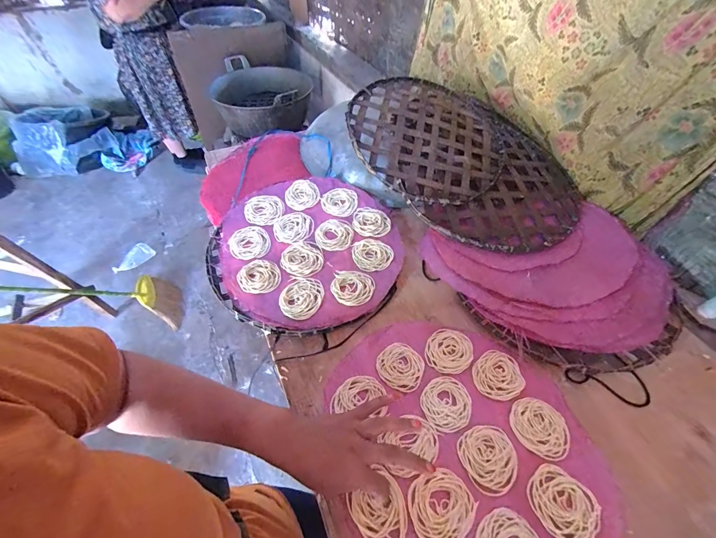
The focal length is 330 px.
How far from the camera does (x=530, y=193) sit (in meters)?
0.715

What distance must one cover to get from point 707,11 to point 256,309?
0.811 metres

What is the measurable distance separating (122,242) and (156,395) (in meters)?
2.198

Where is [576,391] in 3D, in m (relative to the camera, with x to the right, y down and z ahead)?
(0.327, 0.183, 0.491)

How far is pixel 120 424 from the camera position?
357 mm

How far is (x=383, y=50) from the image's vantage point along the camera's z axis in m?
1.409

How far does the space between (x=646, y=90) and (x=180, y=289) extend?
2.015 m

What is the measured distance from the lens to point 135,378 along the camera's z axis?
14.06 inches

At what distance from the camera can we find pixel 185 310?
1701 mm

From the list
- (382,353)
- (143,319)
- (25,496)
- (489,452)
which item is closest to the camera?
(25,496)

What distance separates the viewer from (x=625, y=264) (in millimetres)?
595

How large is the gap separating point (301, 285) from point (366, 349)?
0.163 m

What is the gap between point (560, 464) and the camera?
0.427 meters

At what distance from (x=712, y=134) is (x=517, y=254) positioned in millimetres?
360

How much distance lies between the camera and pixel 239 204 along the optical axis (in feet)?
2.267

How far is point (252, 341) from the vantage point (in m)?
1.545

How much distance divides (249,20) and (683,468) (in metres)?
2.634

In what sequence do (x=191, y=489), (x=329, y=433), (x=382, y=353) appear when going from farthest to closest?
(x=382, y=353), (x=329, y=433), (x=191, y=489)

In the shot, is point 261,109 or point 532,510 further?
point 261,109

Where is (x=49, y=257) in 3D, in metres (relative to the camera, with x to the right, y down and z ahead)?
(-2.049, -0.076, 2.177)

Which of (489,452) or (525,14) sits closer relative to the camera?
(489,452)

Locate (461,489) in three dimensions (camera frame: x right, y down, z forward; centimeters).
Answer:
(12.8, 27.1, 40.5)

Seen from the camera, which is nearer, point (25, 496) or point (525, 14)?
point (25, 496)
